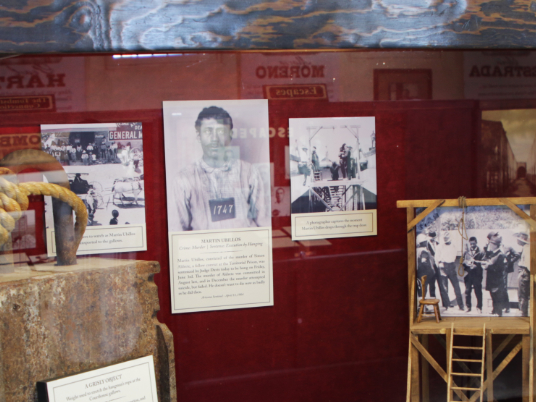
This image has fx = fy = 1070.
<question>Say the depth of the black and white photograph at pixel [217, 164].</question>
<answer>1.92 m</answer>
<question>The glass panel at pixel [280, 285]: more than 1 m from the lens or not? (Y/N)</question>
<answer>Y</answer>
<question>Q: distance between the black and white photograph at pixel [217, 164] and the glass panel at pixel [280, 285]?</question>
<answer>0.26 m</answer>
<question>What's the range from the camera to pixel [259, 366]?</question>
<answer>2.07 m</answer>
